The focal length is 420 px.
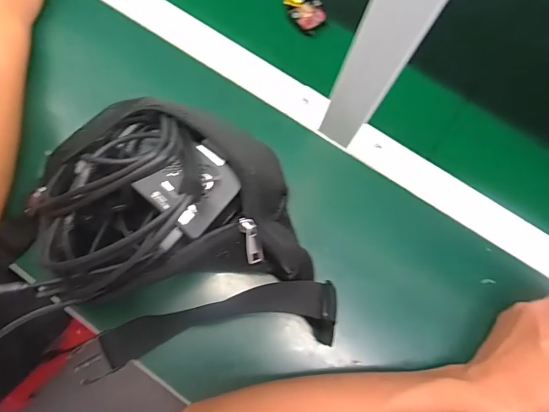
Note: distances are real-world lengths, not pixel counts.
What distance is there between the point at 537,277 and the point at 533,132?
2.302 feet

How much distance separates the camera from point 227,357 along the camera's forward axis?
423 millimetres

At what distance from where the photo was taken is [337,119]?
0.415 metres

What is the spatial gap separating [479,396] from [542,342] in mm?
68

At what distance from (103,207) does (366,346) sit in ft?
1.120

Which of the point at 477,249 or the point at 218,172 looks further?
the point at 477,249

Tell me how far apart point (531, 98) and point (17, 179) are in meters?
1.013

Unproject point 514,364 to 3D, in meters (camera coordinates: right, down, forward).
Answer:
(0.196, 0.130, 0.359)

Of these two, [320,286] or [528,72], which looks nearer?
[320,286]

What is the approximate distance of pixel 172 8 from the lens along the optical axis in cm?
47.8

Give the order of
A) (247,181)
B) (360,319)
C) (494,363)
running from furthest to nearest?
(360,319) > (494,363) > (247,181)

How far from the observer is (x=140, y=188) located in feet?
1.078

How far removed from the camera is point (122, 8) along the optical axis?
470 mm

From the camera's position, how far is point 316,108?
461mm

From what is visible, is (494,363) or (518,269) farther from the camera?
(518,269)

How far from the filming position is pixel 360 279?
19.50 inches

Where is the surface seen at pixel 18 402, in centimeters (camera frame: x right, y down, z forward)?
(-55.3, 42.5, 85.4)

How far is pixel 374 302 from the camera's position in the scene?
493mm

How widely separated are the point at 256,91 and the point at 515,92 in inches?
30.78

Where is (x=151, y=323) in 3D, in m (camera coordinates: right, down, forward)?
(-0.118, 0.113, 0.392)

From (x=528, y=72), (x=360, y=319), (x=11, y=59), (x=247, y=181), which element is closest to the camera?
(x=247, y=181)

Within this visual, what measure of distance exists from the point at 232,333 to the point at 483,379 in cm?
22.8

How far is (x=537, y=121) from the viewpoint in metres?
0.972
